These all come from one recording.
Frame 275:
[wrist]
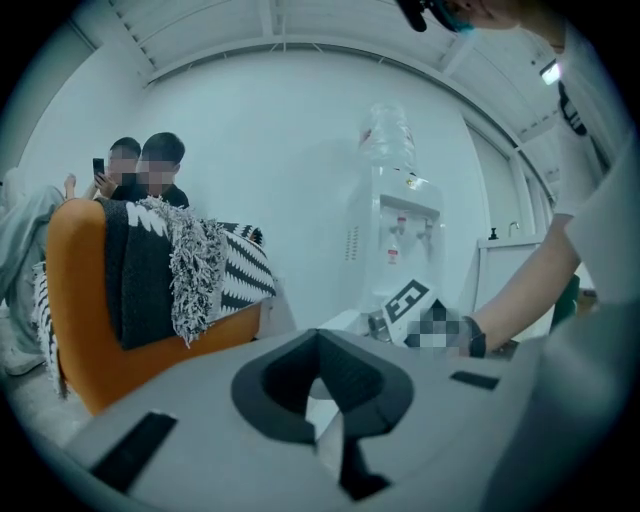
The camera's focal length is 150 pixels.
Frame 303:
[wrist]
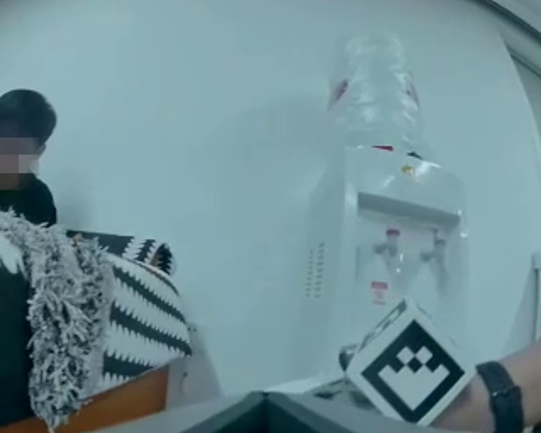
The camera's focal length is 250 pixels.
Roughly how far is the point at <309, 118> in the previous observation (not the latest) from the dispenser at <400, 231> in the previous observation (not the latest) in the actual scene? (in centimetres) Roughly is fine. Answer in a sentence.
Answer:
The point at <309, 118> in the previous observation (not the latest) and the dispenser at <400, 231> in the previous observation (not the latest) sit about 90 cm from each other.
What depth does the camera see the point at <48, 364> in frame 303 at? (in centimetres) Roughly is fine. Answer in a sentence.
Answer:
Relative to the camera, the point at <48, 364> in frame 303 sits at a depth of 16 cm.
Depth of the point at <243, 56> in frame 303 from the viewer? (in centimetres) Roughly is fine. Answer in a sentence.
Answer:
The estimated depth of the point at <243, 56> in frame 303 from the camera is 96 cm.
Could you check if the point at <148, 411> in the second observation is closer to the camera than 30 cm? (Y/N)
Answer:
N
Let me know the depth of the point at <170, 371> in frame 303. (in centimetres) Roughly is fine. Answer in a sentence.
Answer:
The depth of the point at <170, 371> in frame 303 is 63 cm.
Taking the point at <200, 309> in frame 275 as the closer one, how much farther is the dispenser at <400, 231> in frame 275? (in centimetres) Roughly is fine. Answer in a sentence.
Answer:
The depth of the dispenser at <400, 231> in frame 275 exceeds that of the point at <200, 309> in frame 275 by 23 cm.
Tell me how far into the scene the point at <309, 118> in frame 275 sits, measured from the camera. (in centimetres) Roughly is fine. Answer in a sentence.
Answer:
Seen from the camera, the point at <309, 118> in frame 275 lies at a depth of 74 cm.
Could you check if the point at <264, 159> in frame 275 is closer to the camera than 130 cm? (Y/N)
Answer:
Y
